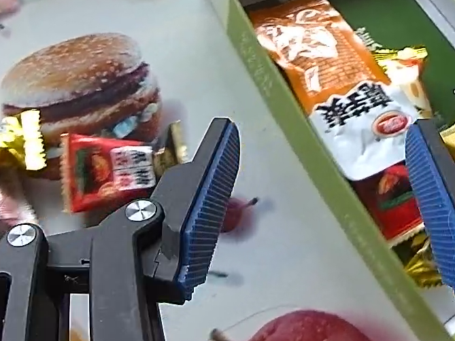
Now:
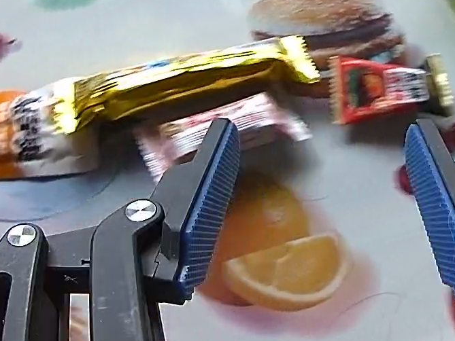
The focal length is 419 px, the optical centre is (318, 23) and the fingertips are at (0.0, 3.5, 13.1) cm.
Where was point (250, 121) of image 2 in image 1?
out of view
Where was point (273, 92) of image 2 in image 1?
[5, 180]
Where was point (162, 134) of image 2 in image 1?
out of view
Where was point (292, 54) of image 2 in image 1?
[27, 133]
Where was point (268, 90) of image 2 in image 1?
[0, 179]
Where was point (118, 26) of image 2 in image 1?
out of view
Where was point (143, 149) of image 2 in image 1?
out of view
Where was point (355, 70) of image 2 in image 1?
[83, 150]
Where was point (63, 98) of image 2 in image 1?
out of view
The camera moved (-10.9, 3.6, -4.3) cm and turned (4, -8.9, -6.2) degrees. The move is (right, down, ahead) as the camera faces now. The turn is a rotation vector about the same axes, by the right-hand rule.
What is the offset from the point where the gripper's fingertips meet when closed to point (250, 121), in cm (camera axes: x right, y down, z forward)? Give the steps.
In image 1: out of view, so can't triangulate
Depth by eye ≈ 18.3 cm
Right of the camera ≈ -3.1 cm
Down from the camera ≈ 4.4 cm
From the fingertips = (right, down, depth) − fingertips = (-3.1, 4.4, 18.3) − (0.0, 3.5, 13.1) = (-3.1, 0.9, 5.2) cm
Between the fingers? no
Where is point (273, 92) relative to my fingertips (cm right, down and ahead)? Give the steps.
In image 1: (5, 180)
Lens distortion: too large to triangulate
Depth by eye ≈ 20.6 cm
Right of the camera = (x − centre x) × depth ÷ focal length = (273 − 318) × 20.6 ÷ 419 = -2.2 cm
Down from the camera = (y − centre y) × depth ÷ focal length = (92 − 23) × 20.6 ÷ 419 = 3.4 cm
From the fingertips = (right, down, depth) − fingertips = (-2.2, 3.4, 20.6) − (0.0, 3.5, 13.1) = (-2.2, -0.1, 7.5) cm
Between the fingers? no
